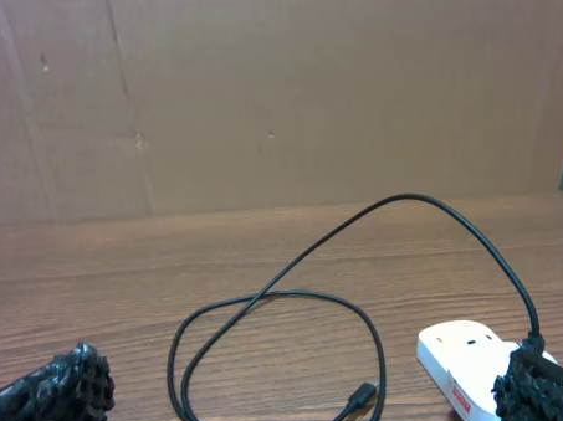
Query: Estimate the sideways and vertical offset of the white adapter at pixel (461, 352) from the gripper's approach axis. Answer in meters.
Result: The gripper should go 0.117m right and 0.153m down.
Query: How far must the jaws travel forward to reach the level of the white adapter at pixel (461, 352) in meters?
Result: Something like 0.174m.
